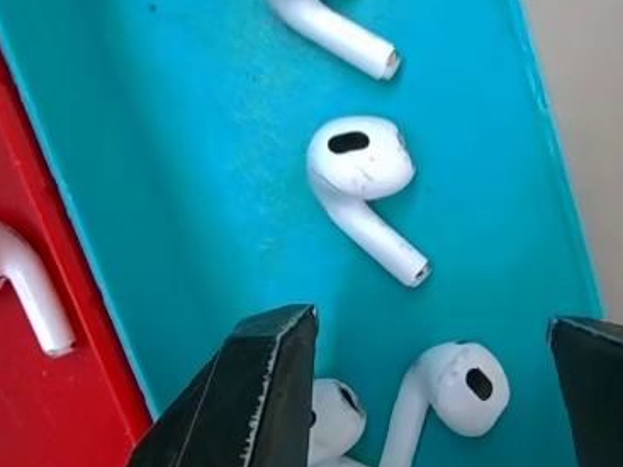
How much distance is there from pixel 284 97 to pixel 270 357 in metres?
0.064

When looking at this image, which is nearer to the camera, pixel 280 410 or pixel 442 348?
pixel 280 410

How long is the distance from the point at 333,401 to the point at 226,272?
0.107 feet

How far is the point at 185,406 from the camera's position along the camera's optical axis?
0.072m

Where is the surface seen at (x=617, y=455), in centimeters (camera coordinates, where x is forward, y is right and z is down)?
(7.5, 3.7, 2.7)

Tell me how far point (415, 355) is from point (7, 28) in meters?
0.086

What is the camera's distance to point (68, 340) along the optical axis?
13.5cm

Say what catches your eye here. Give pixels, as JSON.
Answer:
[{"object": "blue tray", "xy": [107, 107]}]

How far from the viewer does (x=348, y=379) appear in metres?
0.129

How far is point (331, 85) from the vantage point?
0.127 metres

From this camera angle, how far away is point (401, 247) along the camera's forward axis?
0.401ft

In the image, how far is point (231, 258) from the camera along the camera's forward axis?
13.3 centimetres

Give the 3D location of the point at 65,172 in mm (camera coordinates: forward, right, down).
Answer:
(104, -36, -9)

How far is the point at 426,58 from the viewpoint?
0.123 meters

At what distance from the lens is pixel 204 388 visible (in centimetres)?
7.4

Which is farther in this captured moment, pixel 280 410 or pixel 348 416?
pixel 348 416

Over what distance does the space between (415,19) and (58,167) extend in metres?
0.065
